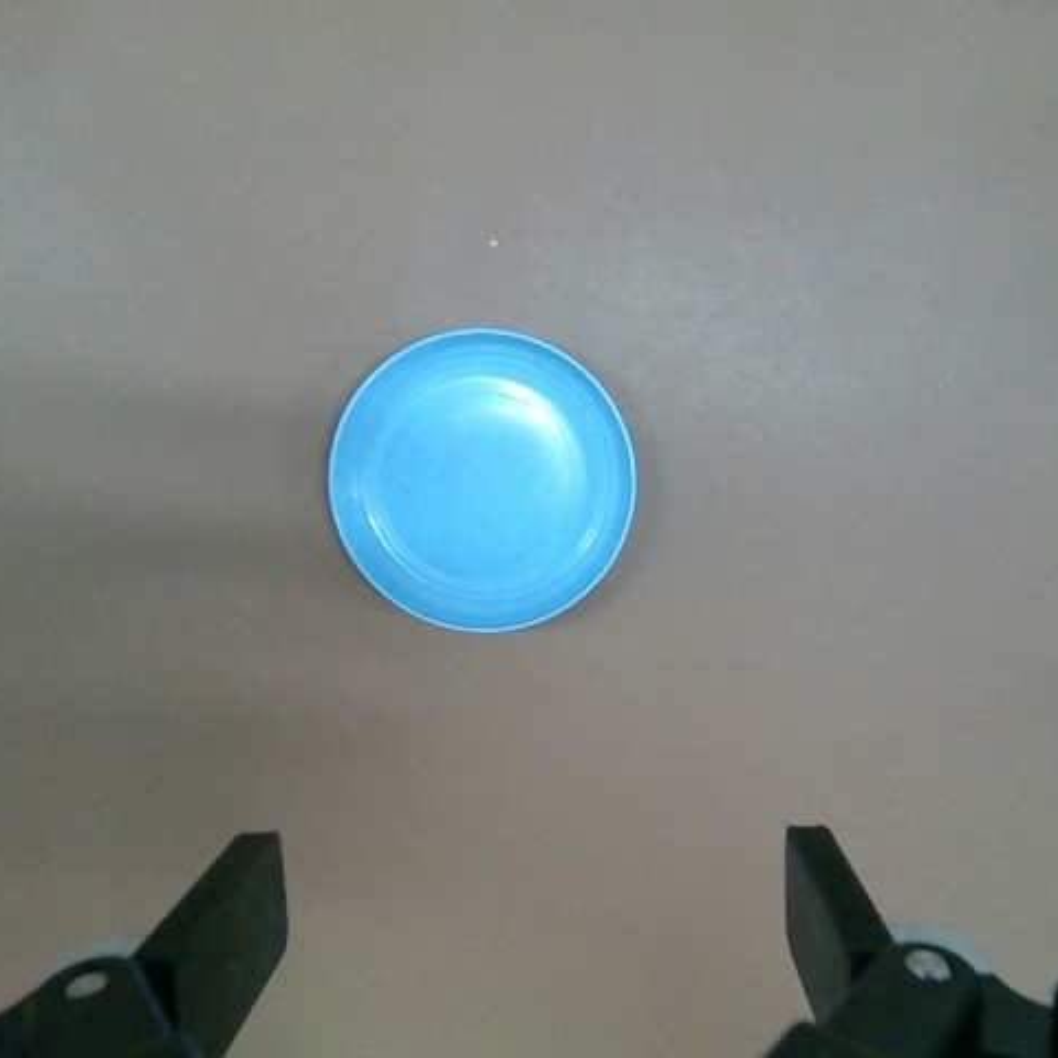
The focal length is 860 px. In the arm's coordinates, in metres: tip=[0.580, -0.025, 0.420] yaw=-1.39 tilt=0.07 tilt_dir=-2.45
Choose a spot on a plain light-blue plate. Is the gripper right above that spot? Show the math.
Plain light-blue plate: at (481, 472)
Spot straight below the gripper: (548, 512)
Offset right in the image ≈ -0.044 m
Offset up in the image ≈ 0.027 m
Image right, in the arm's axes = (cos(yaw), sin(yaw)) = (cos(-1.39), sin(-1.39)) = (0.180, -0.984)
Image up, in the arm's axes = (-sin(yaw), cos(yaw)) = (0.984, 0.180)
Move = offset right × image right + offset up × image up = -0.044 × (0.180, -0.984) + 0.027 × (0.984, 0.180) = (0.019, 0.048) m
Goal = tip + move = (0.580, -0.025) + (0.019, 0.048) = (0.599, 0.023) m
Length of the move = √(0.019² + 0.048²) = 0.052 m
Lined up (within 0.02 m)? 0.052 ≥ 0.02, so no
